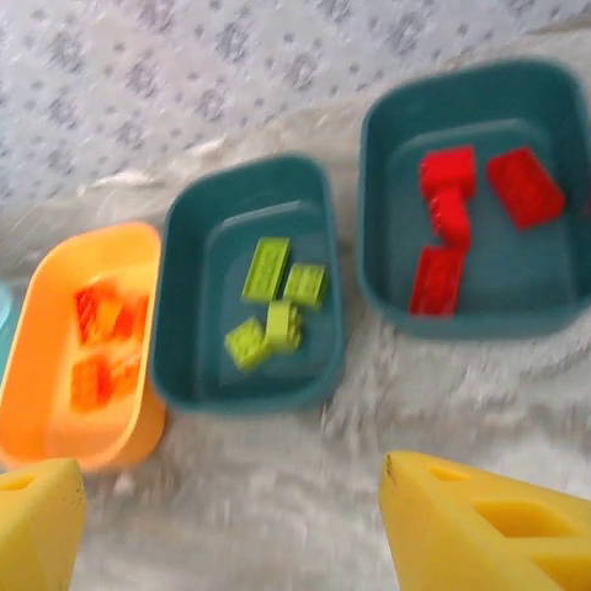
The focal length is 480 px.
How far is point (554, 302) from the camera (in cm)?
35.6
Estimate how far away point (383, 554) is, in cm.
33.0
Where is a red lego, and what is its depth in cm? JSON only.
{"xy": [532, 197], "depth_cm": 38.0}
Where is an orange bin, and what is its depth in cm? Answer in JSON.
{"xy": [80, 400], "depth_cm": 47.6}
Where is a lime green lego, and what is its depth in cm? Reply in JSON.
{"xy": [264, 280], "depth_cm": 46.0}
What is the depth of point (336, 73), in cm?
55.3
